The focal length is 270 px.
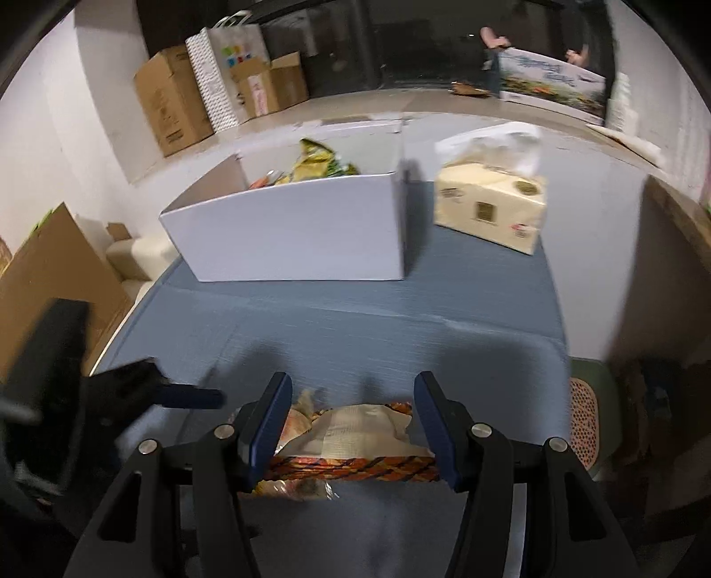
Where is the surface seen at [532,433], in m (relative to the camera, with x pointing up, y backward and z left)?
(-0.096, -0.158, -0.139)

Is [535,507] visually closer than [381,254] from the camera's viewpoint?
Yes

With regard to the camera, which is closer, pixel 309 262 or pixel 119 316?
pixel 309 262

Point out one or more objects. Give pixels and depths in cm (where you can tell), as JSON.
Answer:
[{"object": "cardboard sheet", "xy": [49, 285]}, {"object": "white box", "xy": [293, 236], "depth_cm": 25.9}, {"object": "cream tissue box", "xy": [491, 205], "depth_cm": 26.0}]

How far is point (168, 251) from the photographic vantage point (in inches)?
29.74

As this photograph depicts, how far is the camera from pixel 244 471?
63 millimetres

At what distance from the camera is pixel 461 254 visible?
0.956ft

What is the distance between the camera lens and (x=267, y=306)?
292 millimetres

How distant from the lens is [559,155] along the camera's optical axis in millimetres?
287

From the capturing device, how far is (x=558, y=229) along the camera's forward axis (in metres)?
0.381

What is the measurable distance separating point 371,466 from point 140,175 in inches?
41.63

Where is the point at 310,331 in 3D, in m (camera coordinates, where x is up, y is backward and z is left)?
(-0.023, -0.259, 0.038)

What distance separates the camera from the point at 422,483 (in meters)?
0.156

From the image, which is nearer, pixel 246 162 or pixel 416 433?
pixel 416 433

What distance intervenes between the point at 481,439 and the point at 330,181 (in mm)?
205

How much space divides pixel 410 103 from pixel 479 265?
370 mm

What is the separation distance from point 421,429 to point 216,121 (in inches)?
38.72

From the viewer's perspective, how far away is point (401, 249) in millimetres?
251
